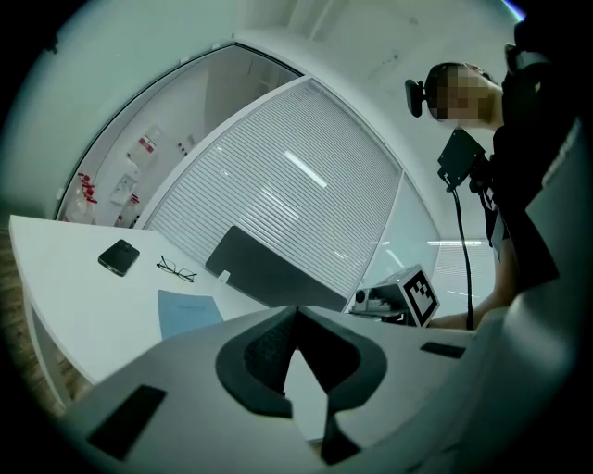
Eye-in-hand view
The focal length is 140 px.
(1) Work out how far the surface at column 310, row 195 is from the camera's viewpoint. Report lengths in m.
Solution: 0.794 m
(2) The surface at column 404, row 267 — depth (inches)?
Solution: 42.8 in
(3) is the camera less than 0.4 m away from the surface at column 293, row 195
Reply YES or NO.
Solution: NO
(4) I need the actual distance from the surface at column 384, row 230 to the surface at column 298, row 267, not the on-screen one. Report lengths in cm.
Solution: 72.8 cm
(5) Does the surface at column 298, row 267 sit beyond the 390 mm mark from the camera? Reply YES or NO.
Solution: YES
